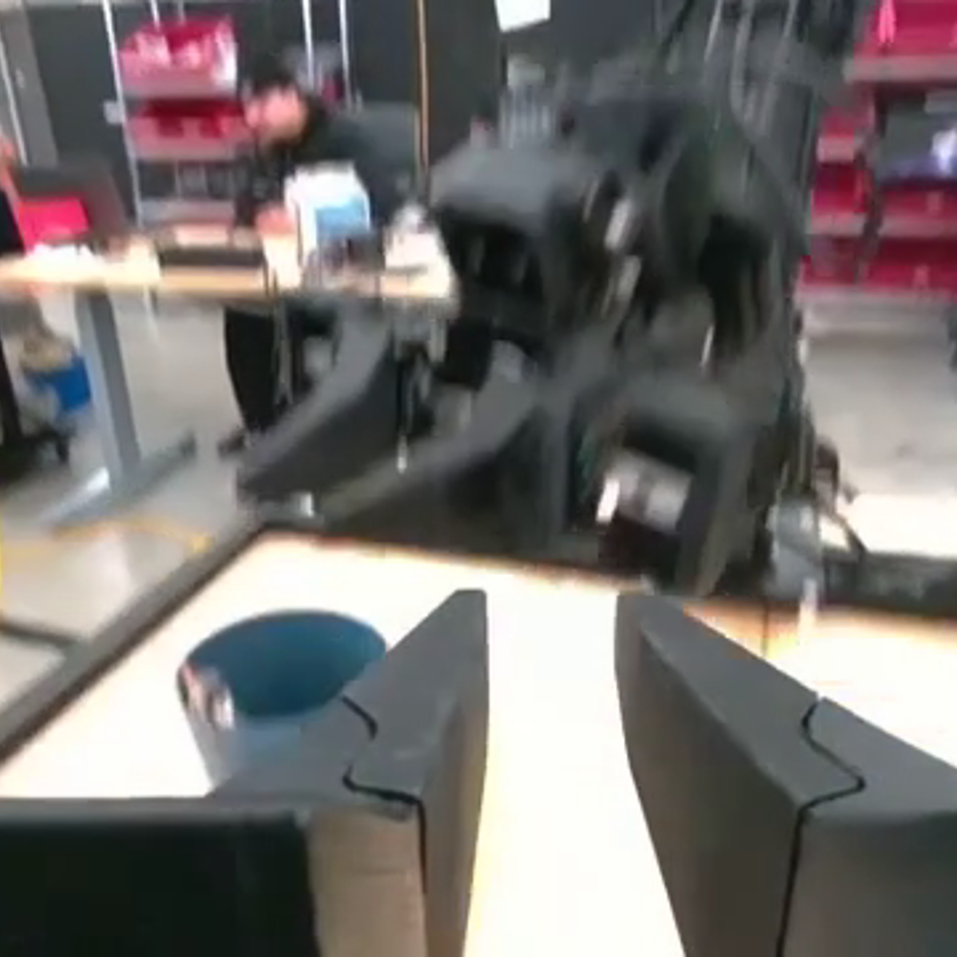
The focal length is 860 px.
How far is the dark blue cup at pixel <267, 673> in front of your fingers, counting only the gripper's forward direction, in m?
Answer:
It's 0.224 metres.
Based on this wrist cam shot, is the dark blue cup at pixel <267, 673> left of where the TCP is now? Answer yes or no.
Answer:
Yes.
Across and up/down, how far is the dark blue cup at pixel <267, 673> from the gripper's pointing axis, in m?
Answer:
The gripper should go 0.102 metres left and 0.147 metres down.
